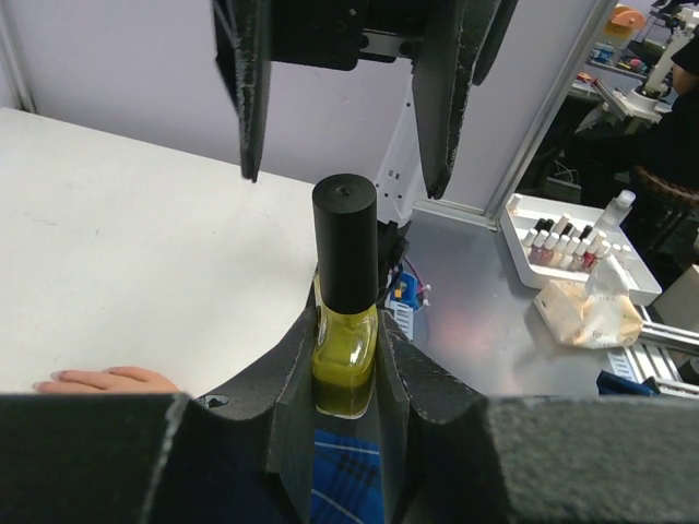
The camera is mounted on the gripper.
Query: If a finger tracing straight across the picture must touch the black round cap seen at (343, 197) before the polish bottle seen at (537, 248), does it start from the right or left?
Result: Left
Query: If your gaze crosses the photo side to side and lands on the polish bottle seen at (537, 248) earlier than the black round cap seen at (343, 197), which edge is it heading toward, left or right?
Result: Left
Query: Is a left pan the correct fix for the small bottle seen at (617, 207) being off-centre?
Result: No
